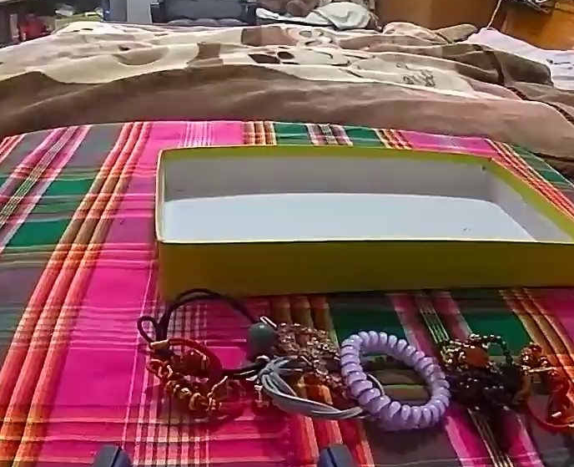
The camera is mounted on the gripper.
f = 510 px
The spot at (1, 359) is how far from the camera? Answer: Roughly 20.8 cm from the viewpoint.
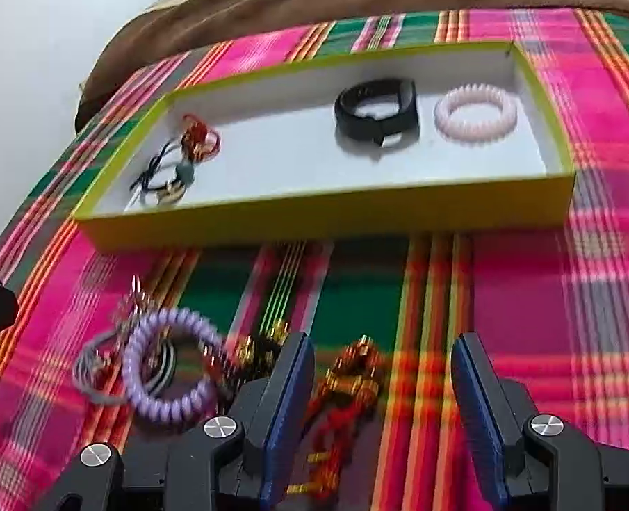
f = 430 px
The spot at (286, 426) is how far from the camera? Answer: Roughly 8.8 cm from the viewpoint.
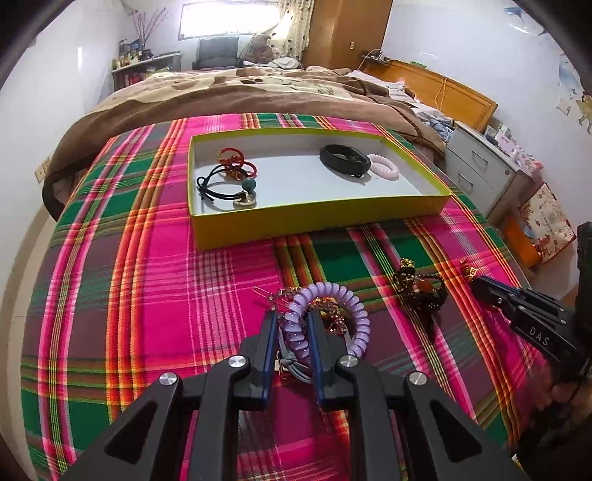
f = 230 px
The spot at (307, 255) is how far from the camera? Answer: Roughly 17.1 cm from the viewpoint.
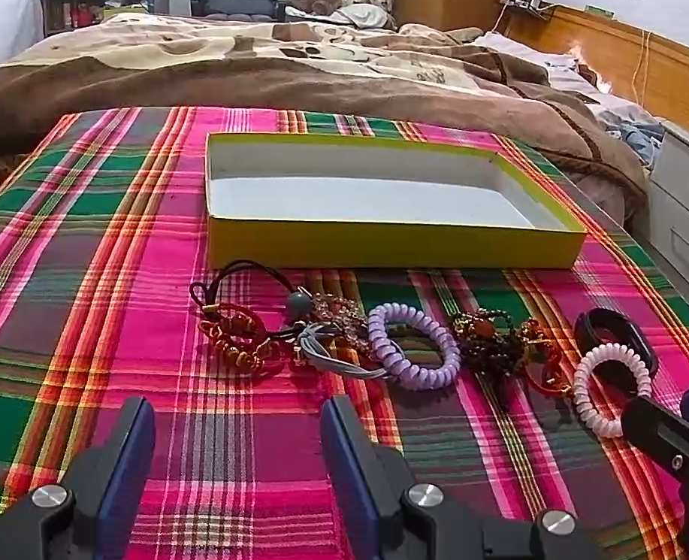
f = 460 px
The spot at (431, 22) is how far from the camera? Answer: Roughly 221.7 cm from the viewpoint.
